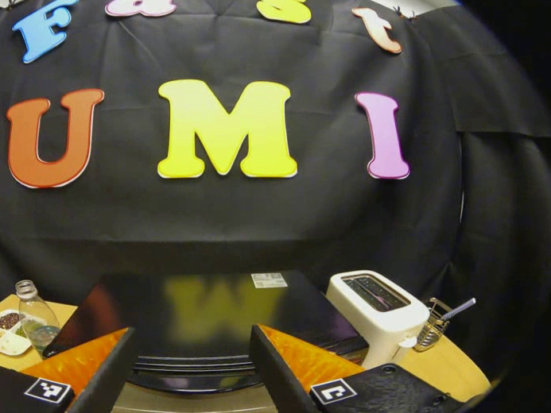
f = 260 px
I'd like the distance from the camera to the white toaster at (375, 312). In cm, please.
Roughly 31.4cm.

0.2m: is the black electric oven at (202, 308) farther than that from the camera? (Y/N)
Y.

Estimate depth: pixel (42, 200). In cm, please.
42.4cm, roughly.

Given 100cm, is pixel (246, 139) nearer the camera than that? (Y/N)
Y.

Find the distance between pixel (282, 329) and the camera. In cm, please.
22.4cm, roughly.

